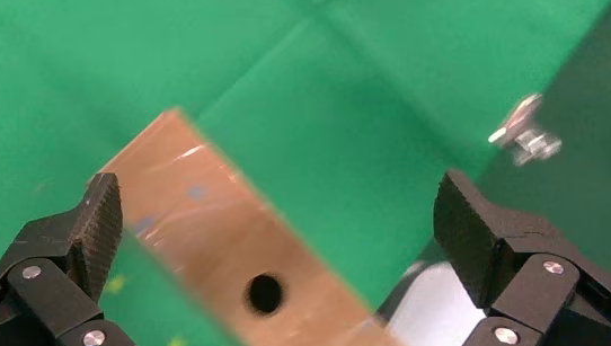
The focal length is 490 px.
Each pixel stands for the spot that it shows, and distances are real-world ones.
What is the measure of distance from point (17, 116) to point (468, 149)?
1.561 feet

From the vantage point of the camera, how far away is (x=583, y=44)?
682 millimetres

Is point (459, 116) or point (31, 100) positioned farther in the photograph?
point (459, 116)

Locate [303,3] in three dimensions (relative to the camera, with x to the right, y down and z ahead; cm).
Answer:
(-0.3, -18.1, 52.3)

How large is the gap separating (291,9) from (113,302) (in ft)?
1.12

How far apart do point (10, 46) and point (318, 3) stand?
310 mm

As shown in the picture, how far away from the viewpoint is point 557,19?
66.3cm

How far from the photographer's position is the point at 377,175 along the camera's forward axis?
21.12 inches

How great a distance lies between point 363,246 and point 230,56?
0.24 metres

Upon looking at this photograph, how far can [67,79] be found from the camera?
423mm

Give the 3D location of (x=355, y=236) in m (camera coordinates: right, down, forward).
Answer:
(0.050, 0.065, 0.519)

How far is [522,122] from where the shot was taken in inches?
24.43

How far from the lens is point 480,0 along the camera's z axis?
61.7 centimetres

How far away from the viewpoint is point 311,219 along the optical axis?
19.68 inches

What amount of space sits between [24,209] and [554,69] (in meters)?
0.63

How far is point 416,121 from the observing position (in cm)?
56.3

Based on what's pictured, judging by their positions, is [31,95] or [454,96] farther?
[454,96]

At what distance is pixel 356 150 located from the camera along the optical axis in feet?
1.73

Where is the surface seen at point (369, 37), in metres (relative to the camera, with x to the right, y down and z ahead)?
(0.068, -0.149, 0.548)

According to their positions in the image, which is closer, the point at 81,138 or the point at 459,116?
the point at 81,138

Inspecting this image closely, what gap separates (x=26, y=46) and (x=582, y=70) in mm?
667
